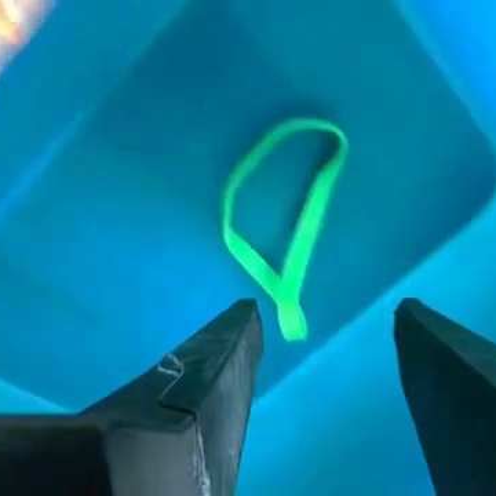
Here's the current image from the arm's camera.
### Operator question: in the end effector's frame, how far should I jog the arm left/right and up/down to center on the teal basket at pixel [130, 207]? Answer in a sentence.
The in-plane displacement from the gripper axis to the teal basket at pixel [130, 207] amounts to 5.6 cm left and 2.1 cm up.

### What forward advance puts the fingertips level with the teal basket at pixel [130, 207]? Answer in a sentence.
Along the gripper's pointing direction, the teal basket at pixel [130, 207] lies ahead of the fingertips by 2.6 cm.

